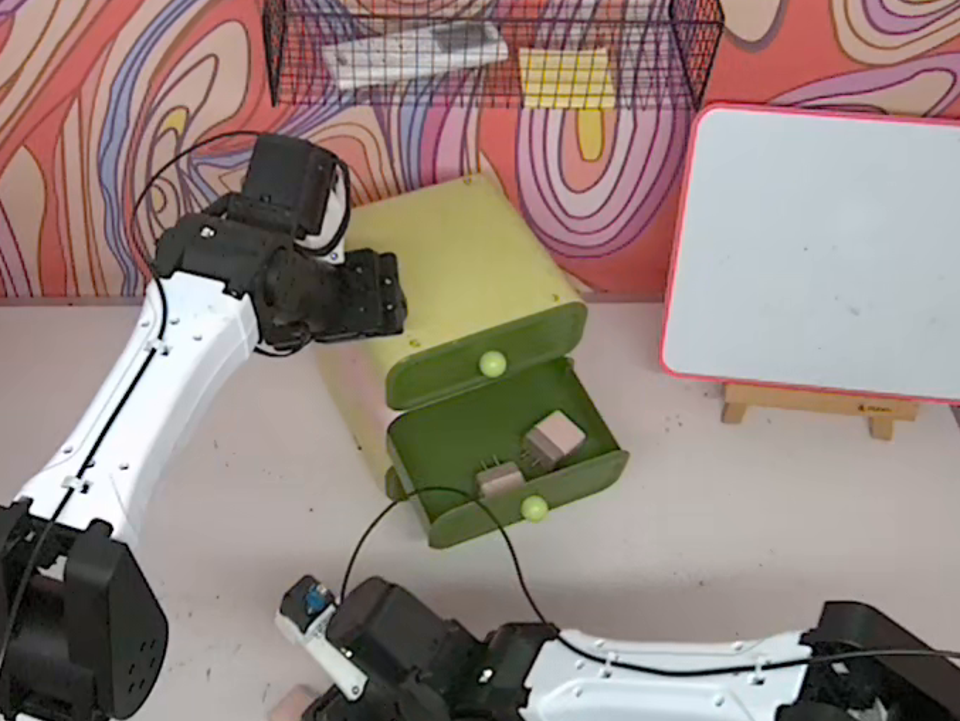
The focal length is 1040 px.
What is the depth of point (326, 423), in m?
1.116
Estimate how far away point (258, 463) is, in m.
1.073
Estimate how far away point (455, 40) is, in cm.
89.6
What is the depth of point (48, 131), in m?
1.083
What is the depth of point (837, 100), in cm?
106.5
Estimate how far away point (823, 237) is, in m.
1.021
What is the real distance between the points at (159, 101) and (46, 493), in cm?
63.2
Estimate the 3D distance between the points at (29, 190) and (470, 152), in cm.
48.3
